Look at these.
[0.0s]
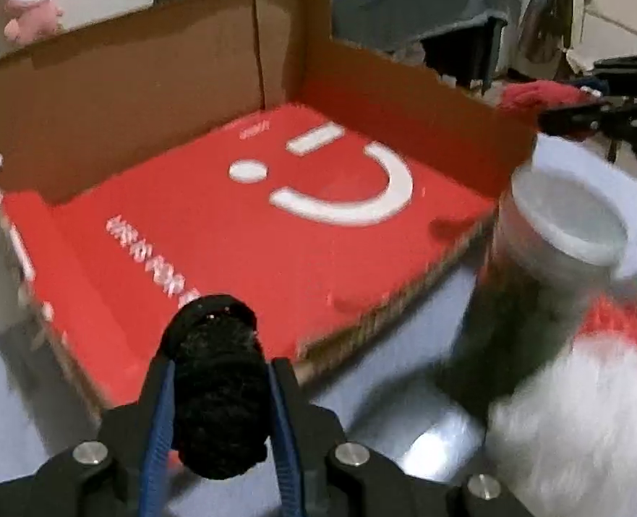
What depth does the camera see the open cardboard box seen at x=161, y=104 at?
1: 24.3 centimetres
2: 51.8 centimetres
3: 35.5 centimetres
3
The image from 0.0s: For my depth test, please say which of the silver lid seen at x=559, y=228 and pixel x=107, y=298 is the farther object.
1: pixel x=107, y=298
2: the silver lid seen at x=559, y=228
1
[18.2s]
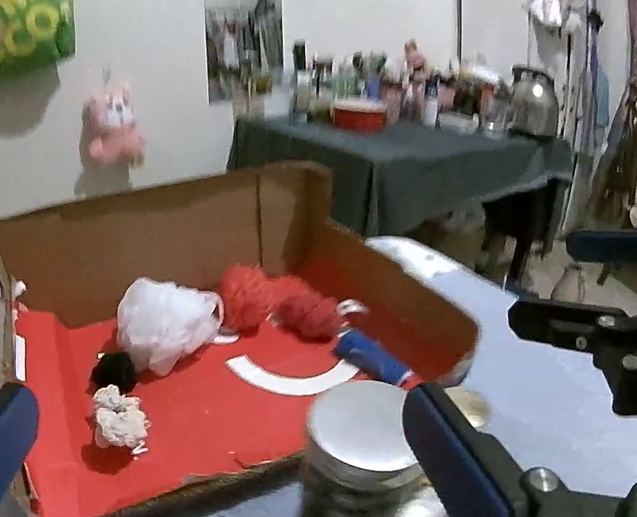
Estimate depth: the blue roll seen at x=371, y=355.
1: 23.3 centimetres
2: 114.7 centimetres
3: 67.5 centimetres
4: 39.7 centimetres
4
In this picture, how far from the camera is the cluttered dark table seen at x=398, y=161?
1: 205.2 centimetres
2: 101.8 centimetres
2
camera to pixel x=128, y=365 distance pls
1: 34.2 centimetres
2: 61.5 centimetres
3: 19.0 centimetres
1
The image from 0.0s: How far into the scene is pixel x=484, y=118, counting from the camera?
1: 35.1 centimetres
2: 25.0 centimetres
1
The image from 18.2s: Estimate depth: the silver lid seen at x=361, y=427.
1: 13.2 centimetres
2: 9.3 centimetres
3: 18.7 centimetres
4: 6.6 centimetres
3
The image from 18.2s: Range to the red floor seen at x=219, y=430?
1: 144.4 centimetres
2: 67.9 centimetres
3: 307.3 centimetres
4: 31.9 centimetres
4
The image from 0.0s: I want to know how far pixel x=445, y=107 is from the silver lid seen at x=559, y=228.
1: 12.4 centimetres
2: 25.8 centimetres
2
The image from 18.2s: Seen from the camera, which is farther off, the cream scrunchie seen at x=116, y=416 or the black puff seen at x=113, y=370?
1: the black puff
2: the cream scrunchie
1
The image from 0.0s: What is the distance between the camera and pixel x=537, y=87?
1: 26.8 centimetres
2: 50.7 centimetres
1
